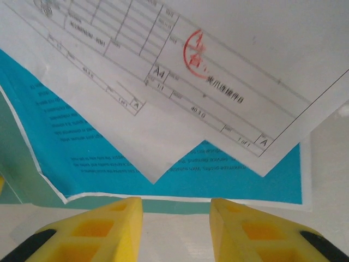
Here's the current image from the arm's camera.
Q1. What distance separates the round red stamp at (195, 50) from the camera?
A1. 4.3 inches

Q2. distance camera the spot at (101, 227)
A2. 2.9 inches

Q3. Okay, how far behind the spot at (64, 58) does the spot at (149, 253) sit?
A3. 3.3 inches

Q4. How far back from the lens is the spot at (250, 171)?
A4. 5.3 inches

Q5. How far into the scene is the spot at (50, 162), counting from the camera?
A5. 7.7 inches

Q6. Measure how far the round red stamp at (195, 50) and the spot at (149, 253) are from each other.
A6. 8.0 inches

Q7. closer to camera: the spot at (31, 229) or the spot at (265, 167)?
A7. The spot at (265, 167)

